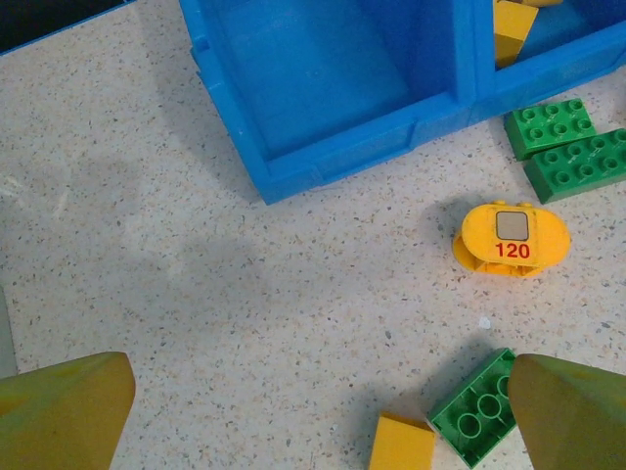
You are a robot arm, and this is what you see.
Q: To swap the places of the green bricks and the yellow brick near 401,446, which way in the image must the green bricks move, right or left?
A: left
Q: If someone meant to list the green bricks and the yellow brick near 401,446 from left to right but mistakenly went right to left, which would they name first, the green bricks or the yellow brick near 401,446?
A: the green bricks
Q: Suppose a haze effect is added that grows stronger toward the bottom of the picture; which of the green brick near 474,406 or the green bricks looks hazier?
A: the green brick
